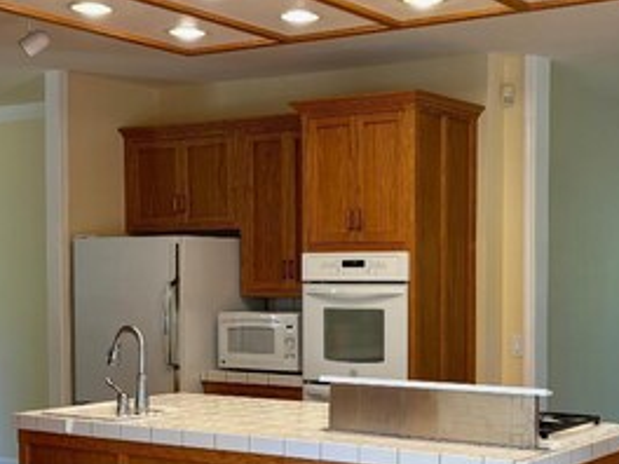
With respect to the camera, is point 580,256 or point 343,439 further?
point 580,256

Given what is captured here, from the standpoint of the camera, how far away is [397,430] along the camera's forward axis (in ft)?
11.2

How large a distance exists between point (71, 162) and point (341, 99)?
1.83 m

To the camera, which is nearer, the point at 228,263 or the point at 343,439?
the point at 343,439

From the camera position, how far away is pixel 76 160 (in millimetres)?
6637

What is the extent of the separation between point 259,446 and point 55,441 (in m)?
0.92

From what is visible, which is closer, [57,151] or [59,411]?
[59,411]

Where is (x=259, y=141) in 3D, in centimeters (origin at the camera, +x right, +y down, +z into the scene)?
(-26, -48, 623)

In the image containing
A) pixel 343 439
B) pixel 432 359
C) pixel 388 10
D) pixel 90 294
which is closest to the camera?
pixel 343 439

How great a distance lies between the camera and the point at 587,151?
660cm

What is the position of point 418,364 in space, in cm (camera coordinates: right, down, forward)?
(51, 62, 533)

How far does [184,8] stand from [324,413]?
1511 mm

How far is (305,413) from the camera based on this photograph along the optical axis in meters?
4.08

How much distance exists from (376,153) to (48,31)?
1.62 metres

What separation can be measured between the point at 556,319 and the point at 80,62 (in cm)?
292

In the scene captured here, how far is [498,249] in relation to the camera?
226 inches

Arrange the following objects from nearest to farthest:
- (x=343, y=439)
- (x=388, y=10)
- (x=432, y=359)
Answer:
(x=343, y=439), (x=388, y=10), (x=432, y=359)

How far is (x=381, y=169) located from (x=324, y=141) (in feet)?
1.23

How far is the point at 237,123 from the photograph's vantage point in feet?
20.7

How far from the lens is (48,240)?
6673mm

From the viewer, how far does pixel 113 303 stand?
6.34 metres

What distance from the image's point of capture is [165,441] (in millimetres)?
3736

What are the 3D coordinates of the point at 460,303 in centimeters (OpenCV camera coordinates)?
(76, 36, 566)
